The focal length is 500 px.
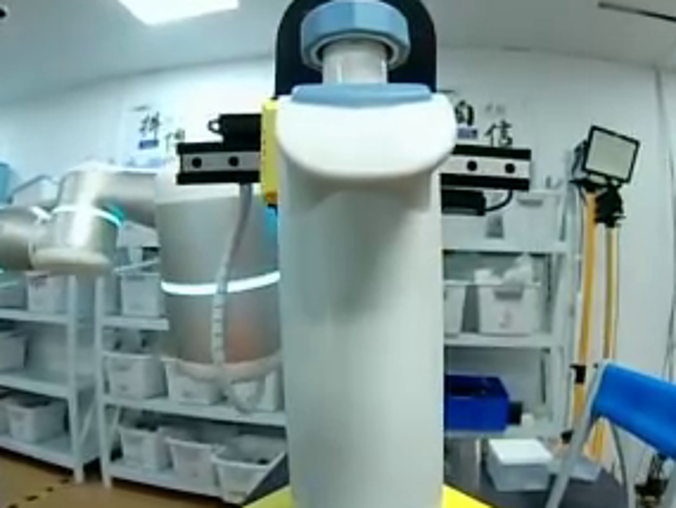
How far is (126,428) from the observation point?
244.7 cm

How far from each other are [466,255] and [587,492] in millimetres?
1827

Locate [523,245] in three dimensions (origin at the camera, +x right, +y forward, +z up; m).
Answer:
(0.810, 2.101, 0.047)

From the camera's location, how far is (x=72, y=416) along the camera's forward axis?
2418 millimetres

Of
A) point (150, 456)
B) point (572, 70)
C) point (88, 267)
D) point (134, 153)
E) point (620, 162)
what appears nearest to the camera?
point (88, 267)

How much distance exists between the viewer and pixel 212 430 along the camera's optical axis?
253.2 centimetres

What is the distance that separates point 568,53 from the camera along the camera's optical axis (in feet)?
8.786

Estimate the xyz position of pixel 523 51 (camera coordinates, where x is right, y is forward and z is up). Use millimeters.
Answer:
(1097, 2736, 1264)

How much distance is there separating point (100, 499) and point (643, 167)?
11.725ft

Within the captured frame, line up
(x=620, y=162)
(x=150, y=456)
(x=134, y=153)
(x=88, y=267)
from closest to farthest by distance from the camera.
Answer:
(x=88, y=267) → (x=620, y=162) → (x=150, y=456) → (x=134, y=153)

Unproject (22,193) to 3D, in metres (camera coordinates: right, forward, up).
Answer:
(-2.080, 2.820, 0.448)

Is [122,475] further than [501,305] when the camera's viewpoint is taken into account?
Yes

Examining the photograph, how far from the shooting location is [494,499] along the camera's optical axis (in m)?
0.766

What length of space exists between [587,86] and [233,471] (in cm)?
287.5

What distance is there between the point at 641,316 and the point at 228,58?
9.809ft

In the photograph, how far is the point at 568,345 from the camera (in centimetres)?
200.6

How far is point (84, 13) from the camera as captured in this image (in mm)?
2374

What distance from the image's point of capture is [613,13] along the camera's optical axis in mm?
2150

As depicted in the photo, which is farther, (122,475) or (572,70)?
(572,70)

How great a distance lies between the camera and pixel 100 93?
323.6 cm

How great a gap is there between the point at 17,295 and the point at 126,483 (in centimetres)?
143.7

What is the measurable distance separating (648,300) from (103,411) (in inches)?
122.71

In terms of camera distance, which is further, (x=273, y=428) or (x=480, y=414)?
(x=273, y=428)
